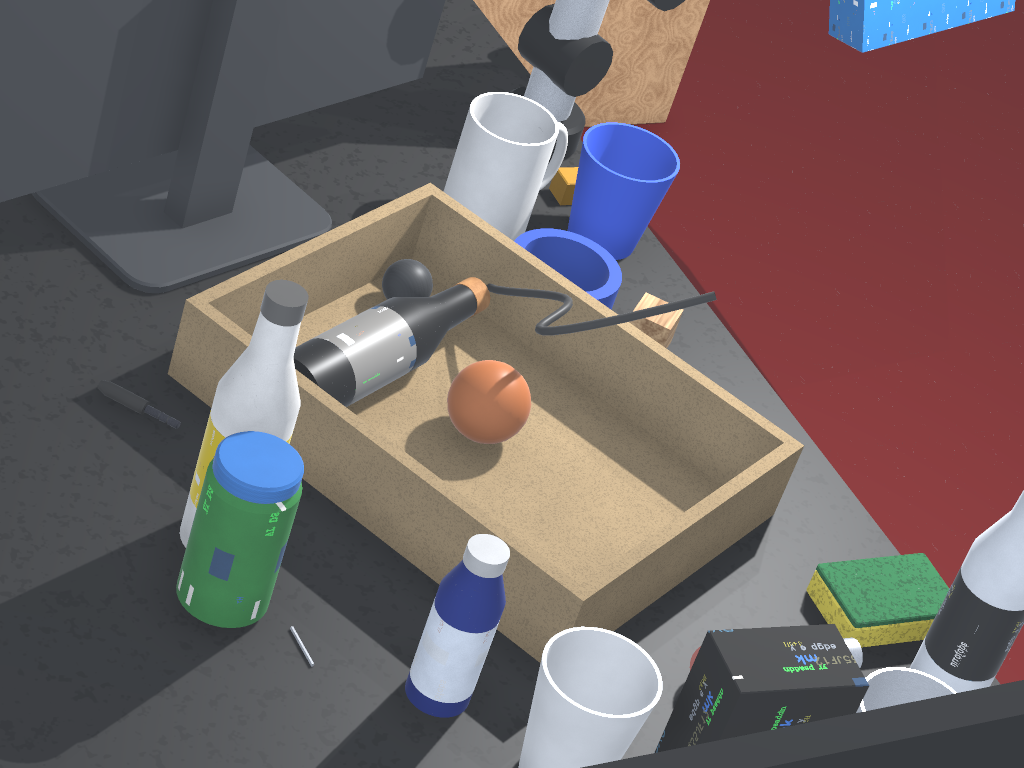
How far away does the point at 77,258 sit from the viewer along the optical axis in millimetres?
2175

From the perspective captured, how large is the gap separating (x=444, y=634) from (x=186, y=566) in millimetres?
192

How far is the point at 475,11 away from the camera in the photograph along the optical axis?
265.7 cm

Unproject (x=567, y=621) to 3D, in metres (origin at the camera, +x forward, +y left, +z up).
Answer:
(1.919, -0.040, -0.171)

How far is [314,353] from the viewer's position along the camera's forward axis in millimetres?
2059

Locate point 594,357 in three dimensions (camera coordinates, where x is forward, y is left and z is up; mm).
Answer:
(2203, -68, 22)

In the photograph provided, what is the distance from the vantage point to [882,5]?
8.809 ft

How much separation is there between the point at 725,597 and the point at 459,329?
1.123ft

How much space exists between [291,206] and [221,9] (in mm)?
238

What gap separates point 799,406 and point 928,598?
56.35 inches

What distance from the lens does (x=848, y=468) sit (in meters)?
3.43

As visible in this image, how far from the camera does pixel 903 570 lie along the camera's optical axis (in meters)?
2.10

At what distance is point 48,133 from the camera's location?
2.07 metres

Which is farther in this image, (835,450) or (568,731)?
(835,450)

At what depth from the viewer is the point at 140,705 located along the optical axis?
71.38 inches

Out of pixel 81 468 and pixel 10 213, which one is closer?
pixel 81 468

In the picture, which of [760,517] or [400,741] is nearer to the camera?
[400,741]
